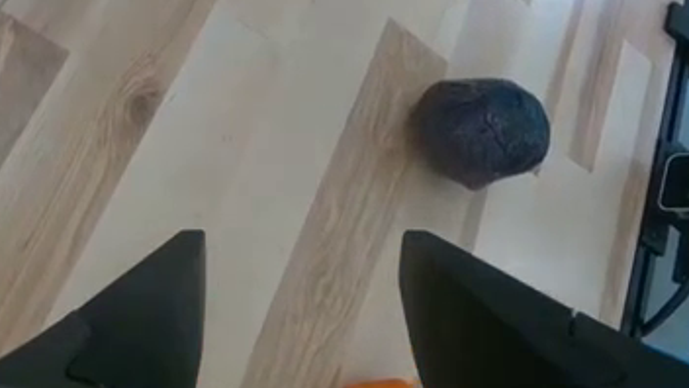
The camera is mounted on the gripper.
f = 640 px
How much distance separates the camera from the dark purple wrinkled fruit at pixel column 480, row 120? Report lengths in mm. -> 305 millimeters
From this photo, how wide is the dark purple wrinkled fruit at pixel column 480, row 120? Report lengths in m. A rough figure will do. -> 0.06 meters
